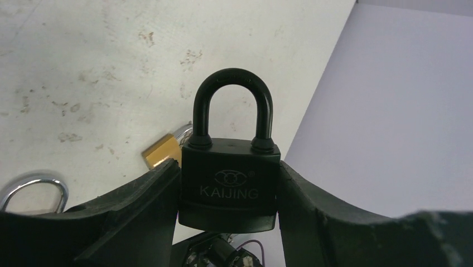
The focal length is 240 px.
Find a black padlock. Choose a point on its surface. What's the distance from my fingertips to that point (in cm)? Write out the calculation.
Where the fingertips would meet: pixel (226, 163), depth ≈ 14.9 cm
Black padlock: pixel (228, 186), depth ≈ 12.4 cm
Forward = object depth - fingertip depth = 12.4 - 14.9 = -2.5 cm
Right of the fingertips ≈ 0.2 cm
Down from the fingertips ≈ 0.9 cm
Straight-line distance = √(forward² + right² + down²) = √((-2.5)² + 0.2² + 0.9²) = 2.7 cm
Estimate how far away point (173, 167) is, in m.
0.13
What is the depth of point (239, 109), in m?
0.47
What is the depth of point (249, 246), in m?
0.89
